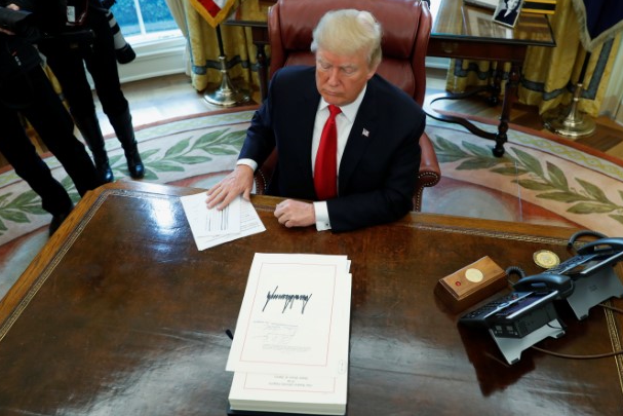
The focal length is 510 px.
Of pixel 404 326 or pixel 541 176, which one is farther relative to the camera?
pixel 541 176

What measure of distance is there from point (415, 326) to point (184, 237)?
2.29 ft

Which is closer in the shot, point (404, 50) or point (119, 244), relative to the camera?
point (119, 244)

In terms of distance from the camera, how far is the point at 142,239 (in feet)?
4.83

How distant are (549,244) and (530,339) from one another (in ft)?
1.22

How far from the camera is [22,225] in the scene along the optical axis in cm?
270

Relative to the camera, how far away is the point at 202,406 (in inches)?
41.7

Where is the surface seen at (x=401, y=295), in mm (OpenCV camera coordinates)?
(229, 220, 1267)

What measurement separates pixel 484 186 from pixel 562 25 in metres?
1.23

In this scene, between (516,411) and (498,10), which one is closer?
(516,411)

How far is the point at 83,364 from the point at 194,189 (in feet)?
2.27

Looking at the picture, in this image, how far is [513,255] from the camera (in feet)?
4.48

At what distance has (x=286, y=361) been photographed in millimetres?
1069

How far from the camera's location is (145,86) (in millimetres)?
4014

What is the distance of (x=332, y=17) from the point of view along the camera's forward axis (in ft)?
4.83

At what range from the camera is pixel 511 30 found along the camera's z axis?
257 cm

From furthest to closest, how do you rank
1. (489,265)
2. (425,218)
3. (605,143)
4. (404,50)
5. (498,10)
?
(605,143) > (498,10) > (404,50) > (425,218) > (489,265)

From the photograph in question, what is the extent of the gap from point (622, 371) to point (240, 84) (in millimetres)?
3379

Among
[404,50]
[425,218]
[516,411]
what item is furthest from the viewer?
[404,50]

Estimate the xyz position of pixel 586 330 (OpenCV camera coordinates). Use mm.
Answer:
(659, 293, 1179)

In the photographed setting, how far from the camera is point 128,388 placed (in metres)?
1.10

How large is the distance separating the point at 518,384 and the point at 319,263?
0.54m

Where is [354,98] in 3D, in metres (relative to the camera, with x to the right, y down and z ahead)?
(0.14, -0.35, 1.60)
